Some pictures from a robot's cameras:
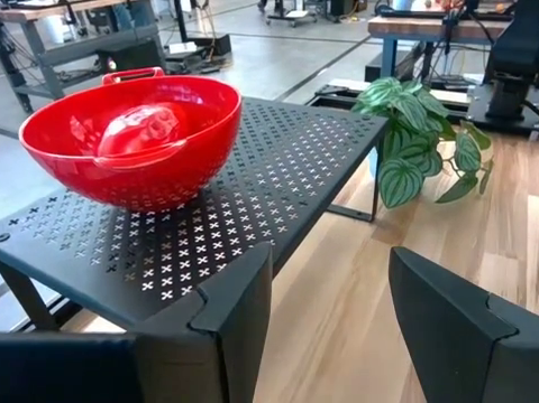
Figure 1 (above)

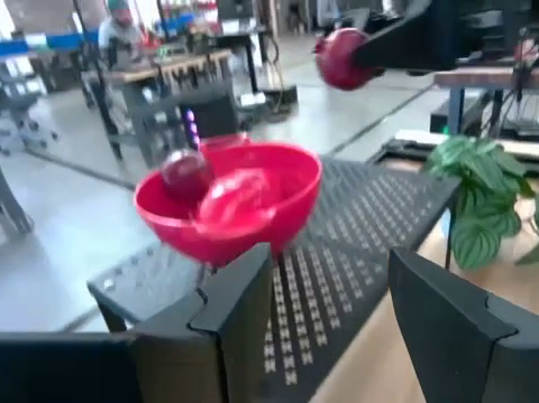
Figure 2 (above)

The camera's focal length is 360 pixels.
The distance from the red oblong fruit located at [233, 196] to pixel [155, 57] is 3910mm.
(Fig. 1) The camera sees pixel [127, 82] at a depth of 325mm.
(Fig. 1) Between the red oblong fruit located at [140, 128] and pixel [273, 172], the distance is 121mm.
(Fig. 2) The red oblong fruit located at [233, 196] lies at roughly 272mm from the camera.
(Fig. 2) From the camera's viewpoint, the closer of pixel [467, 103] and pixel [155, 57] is pixel [467, 103].
